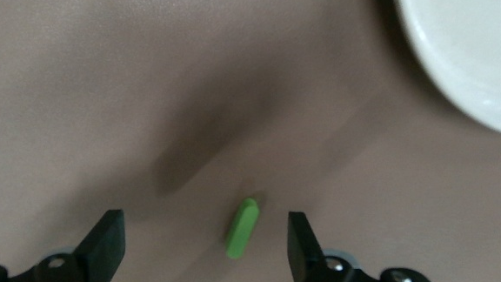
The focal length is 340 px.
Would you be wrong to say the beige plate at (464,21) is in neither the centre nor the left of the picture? no
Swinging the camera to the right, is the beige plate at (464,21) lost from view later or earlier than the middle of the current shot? later
